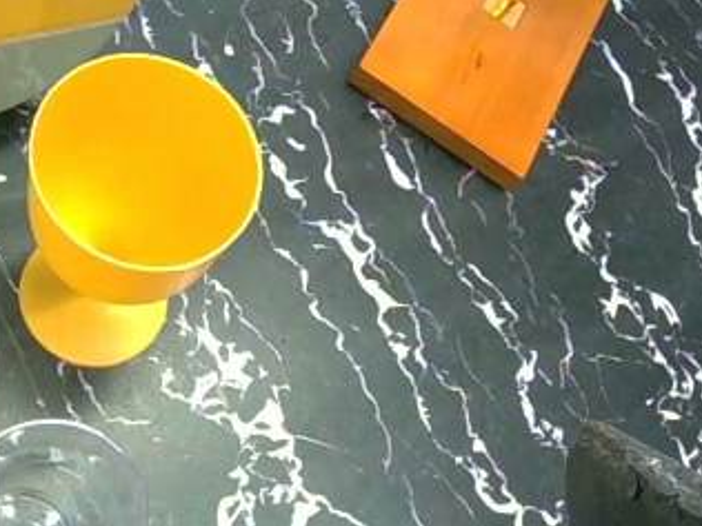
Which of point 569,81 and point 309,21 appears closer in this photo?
point 309,21

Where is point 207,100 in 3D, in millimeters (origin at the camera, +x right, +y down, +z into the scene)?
(-54, -61, 363)

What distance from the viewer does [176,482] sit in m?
0.468

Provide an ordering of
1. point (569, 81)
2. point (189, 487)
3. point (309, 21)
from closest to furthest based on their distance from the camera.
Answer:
1. point (189, 487)
2. point (309, 21)
3. point (569, 81)

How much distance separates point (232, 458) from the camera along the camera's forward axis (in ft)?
1.583

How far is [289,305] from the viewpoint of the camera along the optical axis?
52.4cm

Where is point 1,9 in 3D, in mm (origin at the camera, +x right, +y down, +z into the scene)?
(-141, -101, 383)

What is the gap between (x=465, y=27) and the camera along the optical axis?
61.0cm

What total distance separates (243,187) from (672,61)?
1.470 feet

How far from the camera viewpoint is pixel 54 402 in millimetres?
458

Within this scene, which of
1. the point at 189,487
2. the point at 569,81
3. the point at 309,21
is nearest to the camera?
the point at 189,487

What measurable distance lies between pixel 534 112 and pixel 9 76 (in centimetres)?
32.0

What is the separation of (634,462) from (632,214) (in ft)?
1.769

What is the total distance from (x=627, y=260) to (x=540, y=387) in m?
0.114

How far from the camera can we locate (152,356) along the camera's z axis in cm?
48.4

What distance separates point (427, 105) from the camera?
0.580m

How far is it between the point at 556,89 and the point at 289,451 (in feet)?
0.952

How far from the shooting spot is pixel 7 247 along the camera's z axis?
47.5cm

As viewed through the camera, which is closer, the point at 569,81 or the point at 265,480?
the point at 265,480

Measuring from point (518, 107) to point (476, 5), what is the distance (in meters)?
0.072

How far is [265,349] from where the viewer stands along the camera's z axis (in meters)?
0.510

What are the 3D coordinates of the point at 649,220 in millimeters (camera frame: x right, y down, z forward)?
(194, -27, 643)

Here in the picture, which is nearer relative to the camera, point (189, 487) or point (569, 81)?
point (189, 487)
